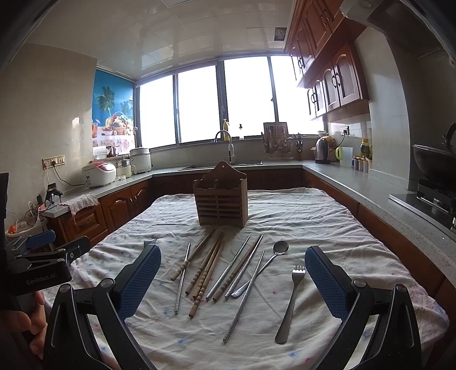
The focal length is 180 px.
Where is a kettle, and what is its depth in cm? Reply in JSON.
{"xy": [322, 148], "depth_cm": 137.3}
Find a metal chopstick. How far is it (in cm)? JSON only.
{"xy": [227, 270], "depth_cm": 31.6}
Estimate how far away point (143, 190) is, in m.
1.499
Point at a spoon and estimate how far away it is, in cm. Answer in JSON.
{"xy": [281, 247], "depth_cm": 36.6}
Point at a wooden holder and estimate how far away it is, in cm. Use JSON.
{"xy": [221, 194], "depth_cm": 49.2}
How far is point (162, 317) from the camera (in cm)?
20.3
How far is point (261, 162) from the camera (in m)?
1.741
